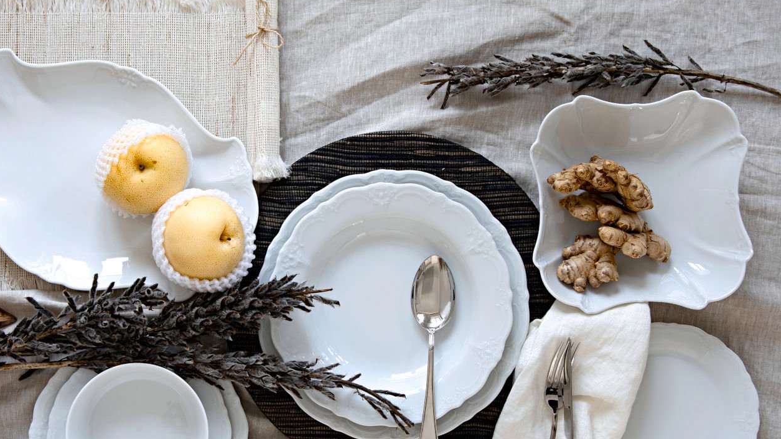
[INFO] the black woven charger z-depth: 87 cm.
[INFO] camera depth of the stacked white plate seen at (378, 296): 87 cm.
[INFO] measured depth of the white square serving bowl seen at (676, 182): 86 cm.
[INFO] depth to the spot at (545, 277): 84 cm.
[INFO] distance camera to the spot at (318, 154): 87 cm.
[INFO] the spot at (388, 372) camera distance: 87 cm.
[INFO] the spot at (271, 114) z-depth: 87 cm.
